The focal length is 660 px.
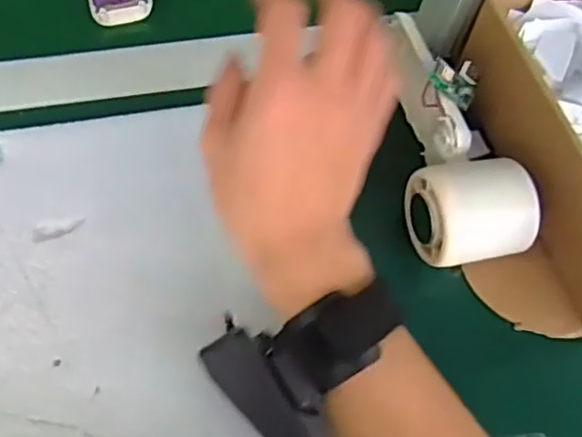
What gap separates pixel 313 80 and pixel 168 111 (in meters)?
0.143

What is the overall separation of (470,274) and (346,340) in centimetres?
13.9

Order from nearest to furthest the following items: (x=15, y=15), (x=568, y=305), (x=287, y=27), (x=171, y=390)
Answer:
(x=287, y=27), (x=171, y=390), (x=568, y=305), (x=15, y=15)

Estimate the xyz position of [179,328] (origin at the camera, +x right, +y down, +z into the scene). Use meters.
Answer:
(-0.063, 0.061, 0.362)

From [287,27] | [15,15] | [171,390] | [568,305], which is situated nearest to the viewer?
[287,27]

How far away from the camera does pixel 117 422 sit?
1.099 feet

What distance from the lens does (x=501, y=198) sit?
371 mm

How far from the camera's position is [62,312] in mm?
360

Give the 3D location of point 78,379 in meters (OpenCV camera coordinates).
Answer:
(-0.114, 0.086, 0.343)

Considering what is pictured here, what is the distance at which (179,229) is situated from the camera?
0.387 m

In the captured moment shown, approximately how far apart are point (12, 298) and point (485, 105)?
314mm

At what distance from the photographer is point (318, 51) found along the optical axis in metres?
0.304

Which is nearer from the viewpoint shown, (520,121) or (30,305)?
(30,305)

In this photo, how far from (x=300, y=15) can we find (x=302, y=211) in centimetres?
9.2

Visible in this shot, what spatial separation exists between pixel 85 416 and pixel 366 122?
0.680 feet

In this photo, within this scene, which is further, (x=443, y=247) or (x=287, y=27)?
(x=443, y=247)

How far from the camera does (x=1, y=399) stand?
335 millimetres

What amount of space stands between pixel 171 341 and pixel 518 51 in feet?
0.841

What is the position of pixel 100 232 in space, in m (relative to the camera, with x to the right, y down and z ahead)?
(-0.115, 0.008, 0.383)

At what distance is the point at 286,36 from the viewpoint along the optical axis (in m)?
0.301

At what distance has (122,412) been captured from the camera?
337 mm

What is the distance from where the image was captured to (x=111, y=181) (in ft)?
1.299

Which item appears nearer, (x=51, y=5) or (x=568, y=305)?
(x=568, y=305)
